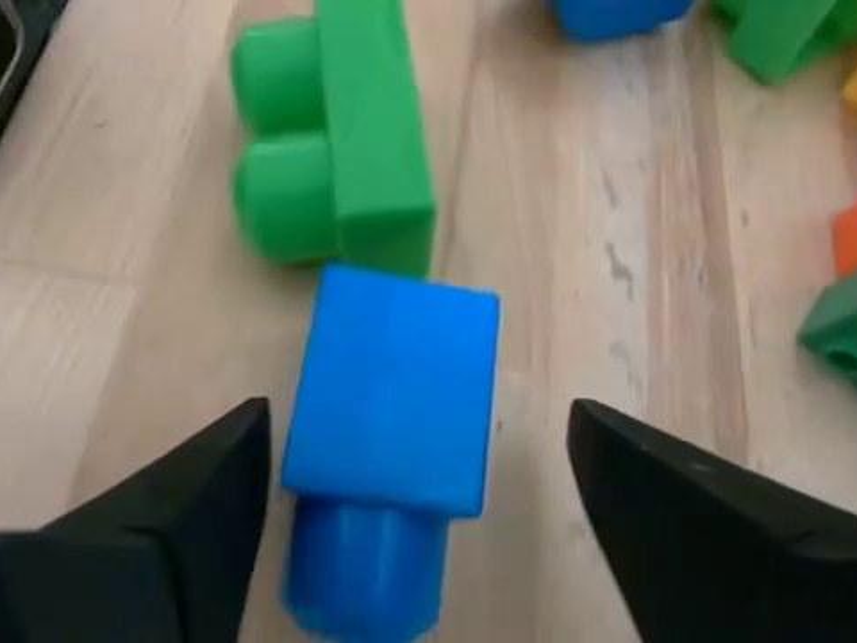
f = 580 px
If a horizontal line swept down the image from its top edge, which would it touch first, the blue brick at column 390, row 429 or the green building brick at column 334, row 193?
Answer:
the green building brick
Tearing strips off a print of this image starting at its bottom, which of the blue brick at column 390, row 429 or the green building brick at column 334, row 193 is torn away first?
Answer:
the blue brick
